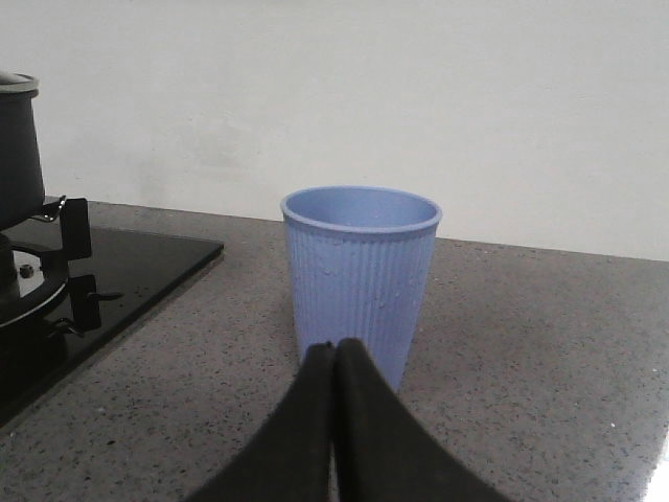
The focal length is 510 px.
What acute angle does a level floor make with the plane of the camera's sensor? about 69 deg
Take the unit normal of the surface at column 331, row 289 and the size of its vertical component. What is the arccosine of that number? about 85 deg
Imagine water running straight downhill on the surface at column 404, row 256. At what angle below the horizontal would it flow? about 83 deg
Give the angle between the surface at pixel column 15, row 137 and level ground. about 87 deg
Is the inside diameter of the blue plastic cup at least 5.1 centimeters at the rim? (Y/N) Y
